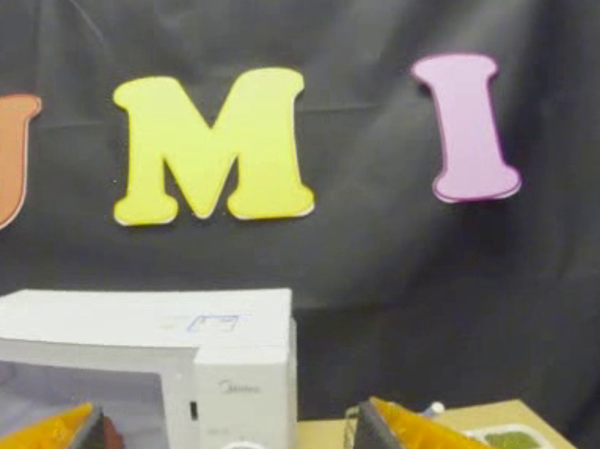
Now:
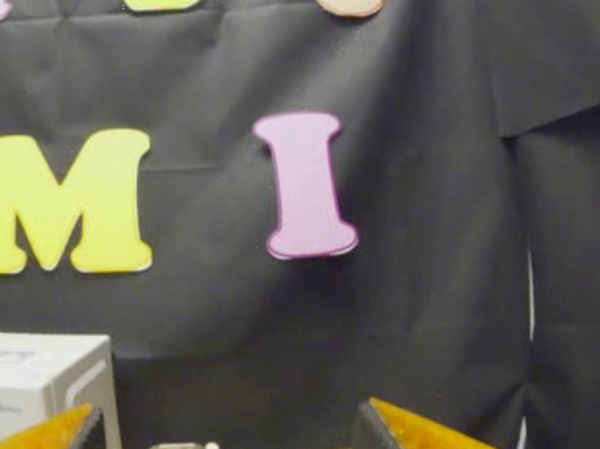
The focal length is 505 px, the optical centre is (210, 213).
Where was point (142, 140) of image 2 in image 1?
[295, 80]
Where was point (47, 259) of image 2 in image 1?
[202, 207]
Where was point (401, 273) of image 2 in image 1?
[556, 219]
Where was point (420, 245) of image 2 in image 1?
[573, 191]
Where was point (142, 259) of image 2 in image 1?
[304, 204]
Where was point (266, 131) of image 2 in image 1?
[424, 71]
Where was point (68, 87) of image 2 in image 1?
[208, 25]
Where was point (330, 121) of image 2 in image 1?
[487, 63]
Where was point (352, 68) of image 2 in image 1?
[500, 11]
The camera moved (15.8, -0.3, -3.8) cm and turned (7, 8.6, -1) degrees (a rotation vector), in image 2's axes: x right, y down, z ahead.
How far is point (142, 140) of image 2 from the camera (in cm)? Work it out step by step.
Match in image 1: (295, 80)
Lens distortion: too large to triangulate
Estimated depth ≈ 95.3 cm
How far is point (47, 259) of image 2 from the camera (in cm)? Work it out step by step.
Match in image 1: (202, 207)
Lens distortion: too large to triangulate
Estimated depth ≈ 90.4 cm
